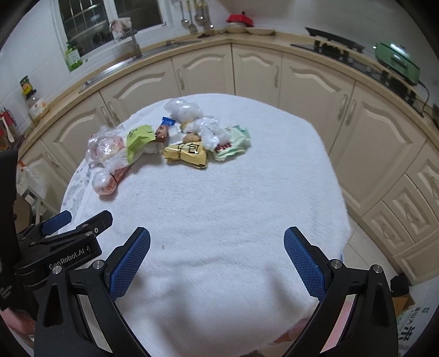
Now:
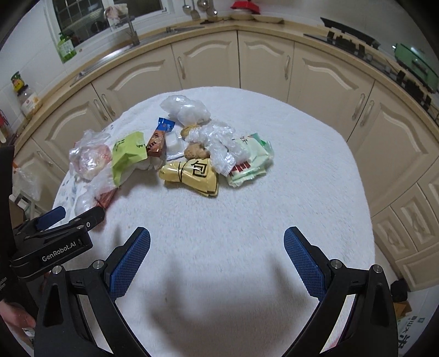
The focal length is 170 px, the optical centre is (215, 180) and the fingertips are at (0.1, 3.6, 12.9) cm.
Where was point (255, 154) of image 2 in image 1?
[236, 138]
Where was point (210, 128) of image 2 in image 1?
[201, 119]
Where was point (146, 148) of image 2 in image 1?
[154, 135]
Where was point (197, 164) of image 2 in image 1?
[192, 145]
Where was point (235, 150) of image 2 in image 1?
[219, 133]
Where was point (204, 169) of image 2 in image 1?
[197, 148]
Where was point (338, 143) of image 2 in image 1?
[308, 131]
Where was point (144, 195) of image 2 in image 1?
[150, 171]
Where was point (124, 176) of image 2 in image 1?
[136, 157]
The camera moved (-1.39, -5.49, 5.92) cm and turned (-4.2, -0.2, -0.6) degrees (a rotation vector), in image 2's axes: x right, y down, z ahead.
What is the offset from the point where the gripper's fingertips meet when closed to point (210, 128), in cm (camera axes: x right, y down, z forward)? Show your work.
Same point in image 1: (201, 119)
Lens distortion: small
Without the rotation = (201, 119) rotated by (4.2, 0.2, 0.6) degrees = (202, 104)
Disparity in y = 104 - 128 = -24 px
Pixels from centre = 104 - 180 = -76 px
Depth = (focal length · move down - pixels from centre · move ahead) / disparity = (170 · (-5.49) - (-76) · 5.92) / (-24) = (-933.3 - (-449.92)) / (-24) = -483.38 / (-24) = 20.1 cm
Right of the camera ≈ -0.6 cm
Down from the camera ≈ -6.3 cm
From the fingertips = (right, down, depth) - fingertips = (-0.6, -6.3, 20.1) - (0.1, 3.6, 12.9) = (-0.7, -9.9, 7.2) cm
Between the fingers? no
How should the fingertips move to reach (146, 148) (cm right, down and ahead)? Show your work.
Same point in image 1: (154, 135)
Lens distortion: too large to triangulate
Depth by eye ≈ 20.3 cm
Right of the camera ≈ -8.8 cm
Down from the camera ≈ -4.1 cm
From the fingertips = (right, down, depth) - fingertips = (-8.8, -4.1, 20.3) - (0.1, 3.6, 12.9) = (-8.9, -7.7, 7.4) cm
Between the fingers? no
